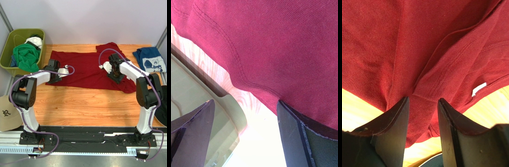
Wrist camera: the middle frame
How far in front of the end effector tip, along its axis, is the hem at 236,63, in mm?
25 mm
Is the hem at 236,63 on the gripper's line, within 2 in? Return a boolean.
true
